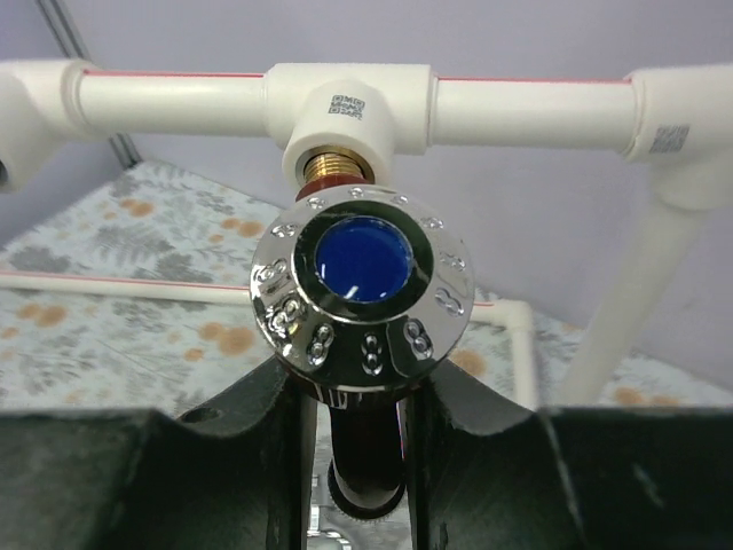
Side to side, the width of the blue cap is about 1.8 cm.
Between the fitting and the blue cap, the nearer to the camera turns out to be the blue cap.
